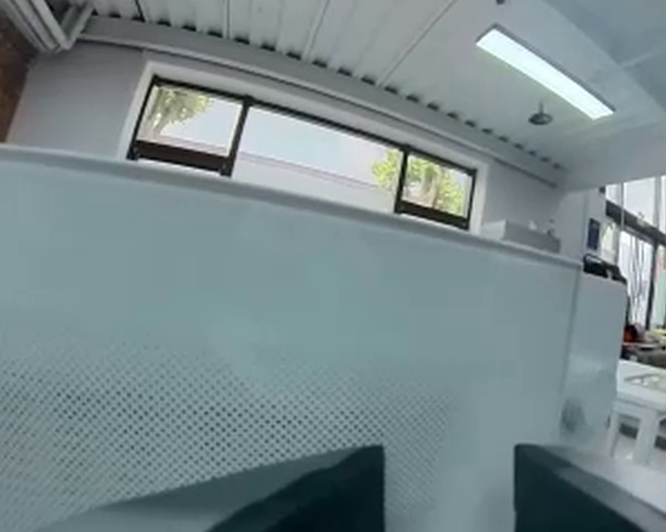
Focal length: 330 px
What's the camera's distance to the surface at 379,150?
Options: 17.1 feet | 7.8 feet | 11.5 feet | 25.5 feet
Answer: 11.5 feet
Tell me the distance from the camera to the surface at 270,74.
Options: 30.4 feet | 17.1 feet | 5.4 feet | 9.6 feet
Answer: 9.6 feet
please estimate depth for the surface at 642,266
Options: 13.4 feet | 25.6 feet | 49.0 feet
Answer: 13.4 feet
